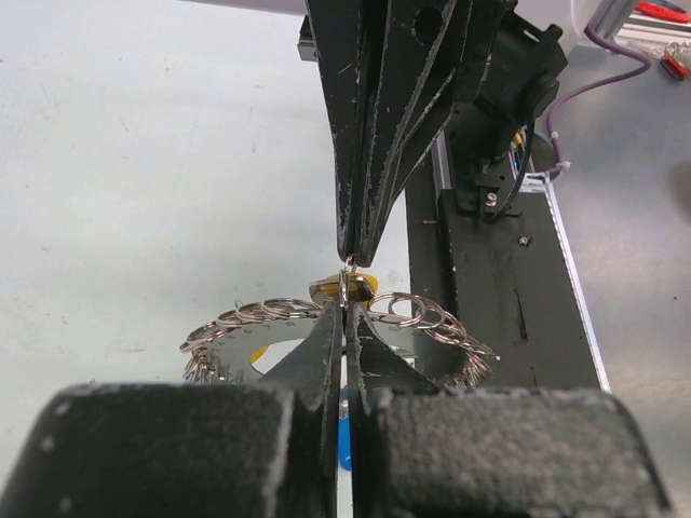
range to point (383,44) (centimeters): 12.3
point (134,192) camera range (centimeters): 40.9
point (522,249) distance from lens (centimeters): 42.5
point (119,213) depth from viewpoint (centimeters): 39.5
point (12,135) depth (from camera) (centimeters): 42.5
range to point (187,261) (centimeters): 37.8
